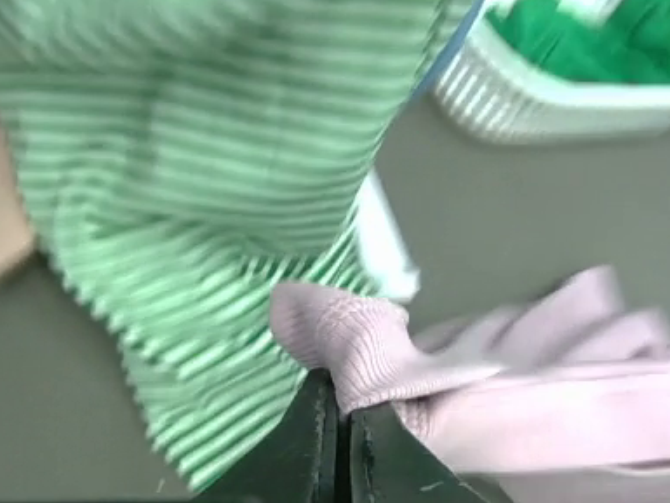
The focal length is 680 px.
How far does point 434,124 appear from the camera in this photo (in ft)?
1.885

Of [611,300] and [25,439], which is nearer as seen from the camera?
[25,439]

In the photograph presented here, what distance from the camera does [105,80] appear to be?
31.1 centimetres

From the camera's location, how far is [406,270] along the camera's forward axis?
451 mm

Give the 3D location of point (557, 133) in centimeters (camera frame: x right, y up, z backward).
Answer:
(19.7, 10.4, -60.8)

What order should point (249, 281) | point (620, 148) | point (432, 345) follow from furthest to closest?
1. point (620, 148)
2. point (432, 345)
3. point (249, 281)

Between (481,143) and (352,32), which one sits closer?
(352,32)

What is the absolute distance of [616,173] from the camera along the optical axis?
0.644 metres

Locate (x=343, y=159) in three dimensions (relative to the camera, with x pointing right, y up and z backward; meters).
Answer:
(0.004, 0.041, -0.311)

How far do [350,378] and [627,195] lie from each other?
1.899 feet

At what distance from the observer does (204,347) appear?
0.350 m

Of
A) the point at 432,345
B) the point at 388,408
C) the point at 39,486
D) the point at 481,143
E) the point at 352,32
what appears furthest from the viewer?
the point at 481,143

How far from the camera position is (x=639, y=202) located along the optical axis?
63.5 cm

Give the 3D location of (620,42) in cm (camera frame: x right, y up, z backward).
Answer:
(29.7, 21.6, -71.6)

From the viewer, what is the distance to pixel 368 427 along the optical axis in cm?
10.5

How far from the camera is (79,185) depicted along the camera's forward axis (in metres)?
0.330

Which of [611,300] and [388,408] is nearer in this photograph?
[388,408]

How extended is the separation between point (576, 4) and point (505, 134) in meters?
0.266

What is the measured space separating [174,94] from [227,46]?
3.8 centimetres

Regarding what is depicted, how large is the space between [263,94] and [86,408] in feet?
0.605

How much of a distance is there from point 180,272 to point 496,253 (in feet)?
0.872

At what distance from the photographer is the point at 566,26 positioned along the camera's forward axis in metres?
0.670

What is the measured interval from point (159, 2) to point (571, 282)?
379 millimetres
